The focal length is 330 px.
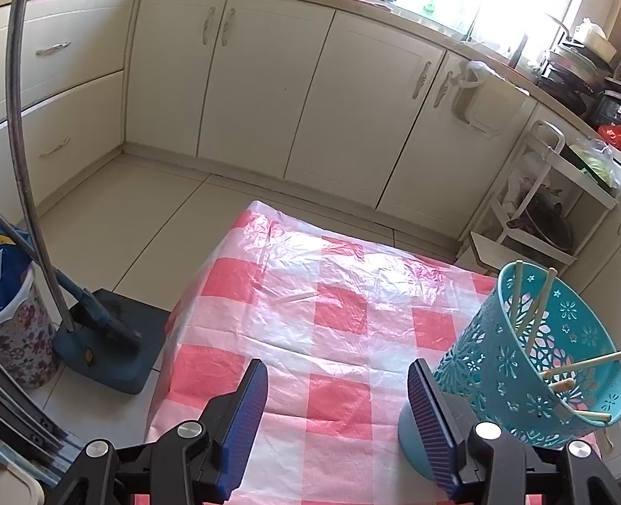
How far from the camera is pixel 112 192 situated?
1063 mm

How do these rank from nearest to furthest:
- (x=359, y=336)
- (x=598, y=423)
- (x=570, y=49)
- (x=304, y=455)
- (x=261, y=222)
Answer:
(x=598, y=423) < (x=304, y=455) < (x=359, y=336) < (x=261, y=222) < (x=570, y=49)

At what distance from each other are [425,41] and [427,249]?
802mm

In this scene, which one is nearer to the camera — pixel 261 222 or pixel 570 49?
pixel 261 222

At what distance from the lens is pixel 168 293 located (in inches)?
32.22

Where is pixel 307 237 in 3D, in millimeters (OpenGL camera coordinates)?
(-3, 19, -411)

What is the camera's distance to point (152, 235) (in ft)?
3.14

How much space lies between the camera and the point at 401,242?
1.27 metres

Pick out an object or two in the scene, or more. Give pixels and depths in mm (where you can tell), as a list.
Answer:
- flowered bin [13, 331]
- pink-checked tablecloth [337, 311]: 330 mm
- teal cut-out basket [534, 357]

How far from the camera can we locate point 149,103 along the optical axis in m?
1.10

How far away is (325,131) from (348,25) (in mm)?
392

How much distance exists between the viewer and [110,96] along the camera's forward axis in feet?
3.24

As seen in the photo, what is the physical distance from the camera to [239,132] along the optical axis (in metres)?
1.15

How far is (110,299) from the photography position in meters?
0.72

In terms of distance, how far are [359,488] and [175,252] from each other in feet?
2.88

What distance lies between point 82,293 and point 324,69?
3.074 ft

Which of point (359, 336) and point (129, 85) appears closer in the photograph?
point (359, 336)

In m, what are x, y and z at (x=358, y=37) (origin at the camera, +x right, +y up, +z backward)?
(0.136, 0.689, -0.877)
